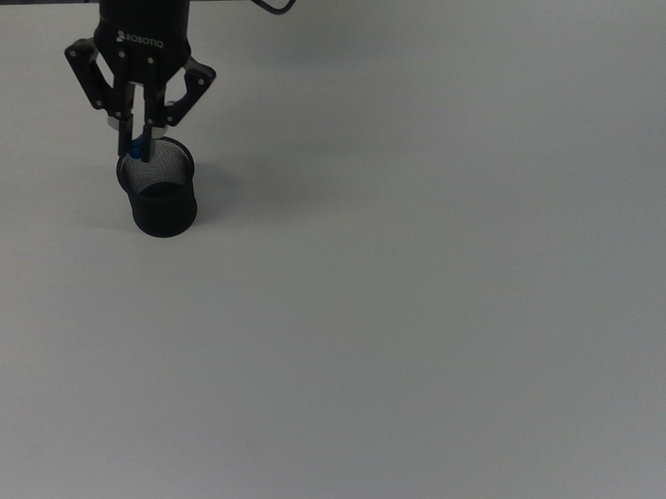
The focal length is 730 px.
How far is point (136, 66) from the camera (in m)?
0.64
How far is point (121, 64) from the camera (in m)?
0.63
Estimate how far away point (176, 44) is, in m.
0.63
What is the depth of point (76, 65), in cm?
64.7
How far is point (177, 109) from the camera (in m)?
0.66
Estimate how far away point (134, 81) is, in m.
0.65
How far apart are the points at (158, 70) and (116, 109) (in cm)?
5.8
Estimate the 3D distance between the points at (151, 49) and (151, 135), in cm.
8.1
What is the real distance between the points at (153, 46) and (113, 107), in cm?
7.1
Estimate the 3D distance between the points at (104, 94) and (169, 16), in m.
0.11
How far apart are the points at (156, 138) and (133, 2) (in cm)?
13.2
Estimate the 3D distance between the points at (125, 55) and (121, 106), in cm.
5.1
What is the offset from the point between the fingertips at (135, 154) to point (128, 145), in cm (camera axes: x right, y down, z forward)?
-0.7, -0.9, 0.1
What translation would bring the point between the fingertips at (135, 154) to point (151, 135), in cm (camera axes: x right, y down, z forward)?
2.0, -1.5, -2.1
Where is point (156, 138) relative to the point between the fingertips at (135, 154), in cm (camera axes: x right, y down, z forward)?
2.4, -1.2, -2.0
